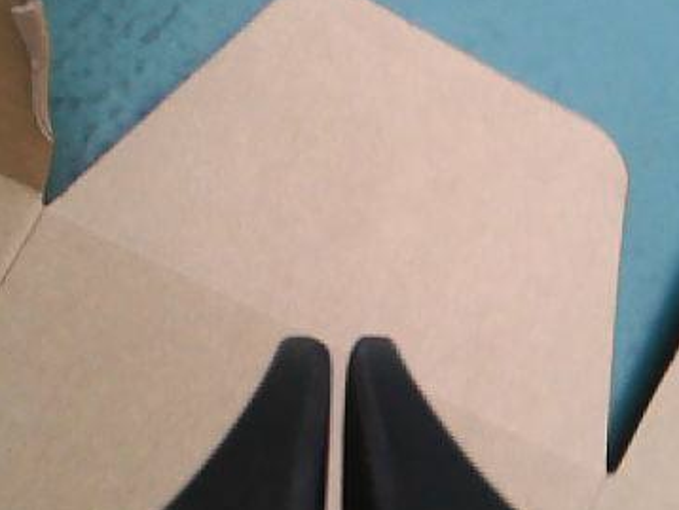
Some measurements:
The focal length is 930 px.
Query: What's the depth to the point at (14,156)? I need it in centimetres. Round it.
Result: 24 centimetres
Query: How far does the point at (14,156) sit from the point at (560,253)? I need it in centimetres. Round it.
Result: 16 centimetres
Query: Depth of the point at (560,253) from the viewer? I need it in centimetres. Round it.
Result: 29 centimetres
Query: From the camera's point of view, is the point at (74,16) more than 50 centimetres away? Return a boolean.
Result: false
